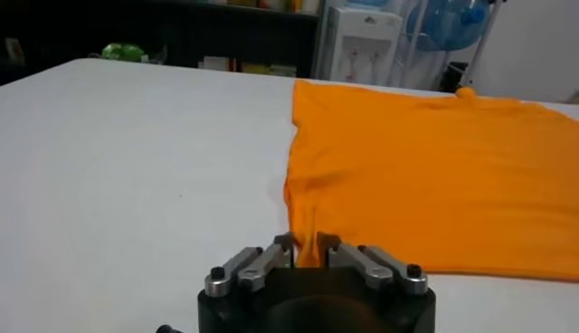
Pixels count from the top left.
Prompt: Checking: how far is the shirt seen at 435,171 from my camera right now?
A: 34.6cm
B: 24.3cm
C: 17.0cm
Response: A

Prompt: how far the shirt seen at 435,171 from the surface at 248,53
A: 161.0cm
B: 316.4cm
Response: A

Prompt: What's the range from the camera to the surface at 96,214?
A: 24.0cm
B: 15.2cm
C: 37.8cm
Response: A

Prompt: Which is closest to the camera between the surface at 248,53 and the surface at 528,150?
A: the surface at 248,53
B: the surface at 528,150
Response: B

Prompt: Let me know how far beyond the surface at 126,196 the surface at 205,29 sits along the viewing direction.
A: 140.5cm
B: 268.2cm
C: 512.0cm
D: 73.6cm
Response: A

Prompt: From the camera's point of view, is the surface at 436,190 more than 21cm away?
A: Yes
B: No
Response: A

